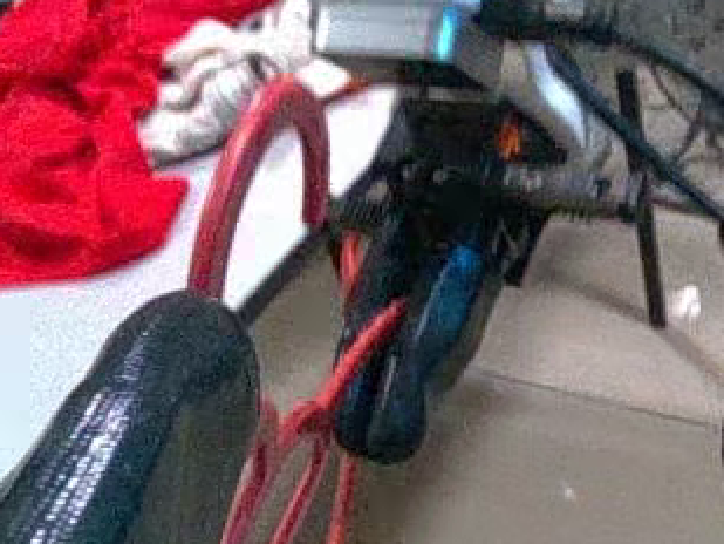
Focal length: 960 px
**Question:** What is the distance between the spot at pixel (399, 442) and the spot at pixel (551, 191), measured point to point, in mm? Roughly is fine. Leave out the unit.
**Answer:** 89

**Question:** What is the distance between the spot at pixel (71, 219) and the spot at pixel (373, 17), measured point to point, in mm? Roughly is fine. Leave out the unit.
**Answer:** 427

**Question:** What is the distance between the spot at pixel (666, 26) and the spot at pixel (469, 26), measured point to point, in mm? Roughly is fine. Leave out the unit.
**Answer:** 84

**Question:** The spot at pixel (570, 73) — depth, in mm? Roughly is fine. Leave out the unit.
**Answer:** 270

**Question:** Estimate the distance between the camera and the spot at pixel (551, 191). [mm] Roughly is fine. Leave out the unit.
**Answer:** 282

